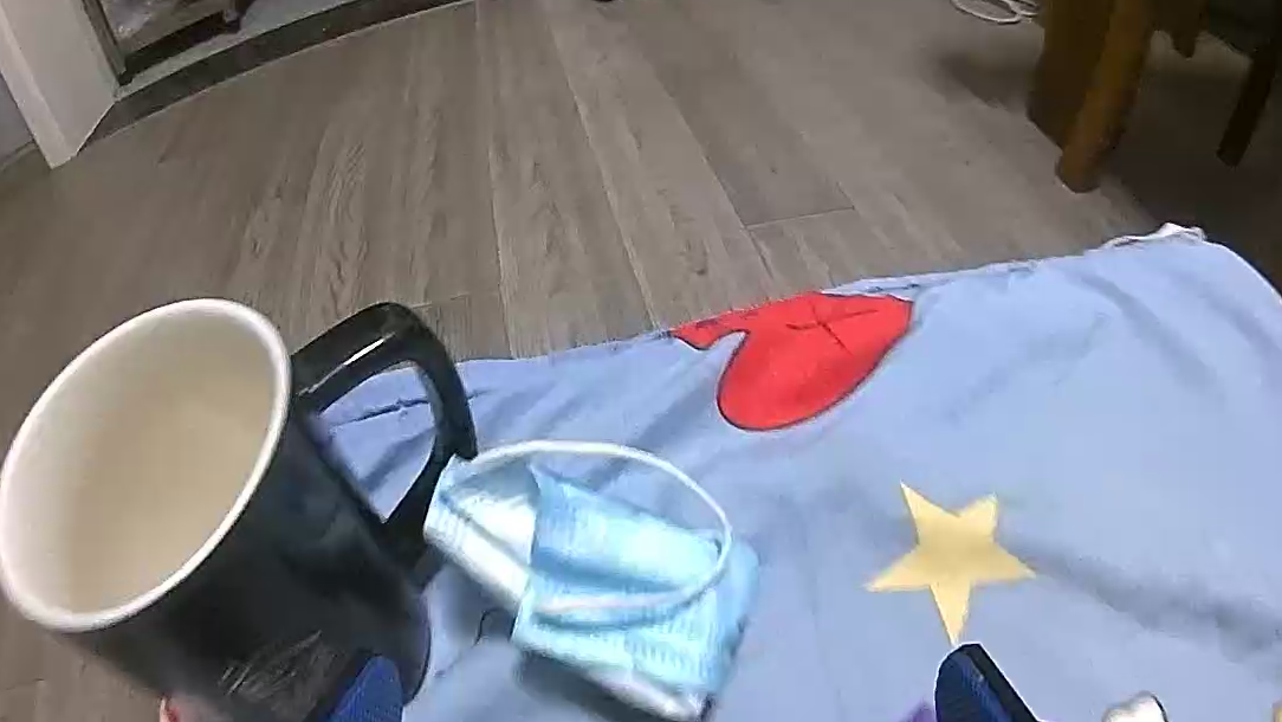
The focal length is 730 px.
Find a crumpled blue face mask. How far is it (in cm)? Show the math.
Position in the image: (613, 575)
Edges: (442, 475), (740, 634)
Size in the image = √((740 - 442)² + (634 - 475)²) = 338 px
Real size ≈ 8.6 cm
Distance = focal length · real size / size in the image = 730 · 8.6 / 338 = 18.6 cm
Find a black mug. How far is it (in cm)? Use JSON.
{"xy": [204, 508], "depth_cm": 14.7}
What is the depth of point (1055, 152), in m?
0.76
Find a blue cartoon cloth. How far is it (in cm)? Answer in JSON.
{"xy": [1091, 427], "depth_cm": 24.1}
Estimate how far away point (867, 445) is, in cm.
24.0
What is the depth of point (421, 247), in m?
0.70
